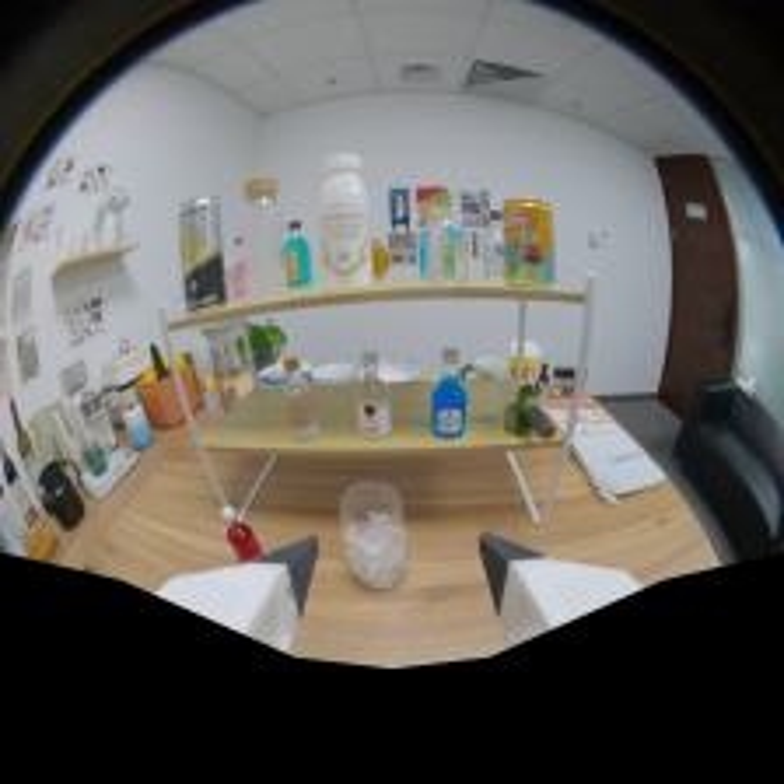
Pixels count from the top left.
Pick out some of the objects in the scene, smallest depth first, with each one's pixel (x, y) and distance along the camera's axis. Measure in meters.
1. yellow beverage can: [526, 222], 0.241 m
2. white bottle: [344, 197], 0.245 m
3. white bottle: [260, 218], 0.259 m
4. black beverage can: [204, 281], 0.281 m
5. small red bottle: [243, 540], 0.324 m
6. small teal bottle: [449, 404], 0.326 m
7. clear glass liquor bottle: [372, 393], 0.331 m
8. clear glass cup: [369, 512], 0.337 m
9. clear glass liquor bottle: [302, 404], 0.339 m
10. small teal bottle: [299, 260], 0.377 m
11. two-tier wooden shelf rack: [257, 421], 0.409 m

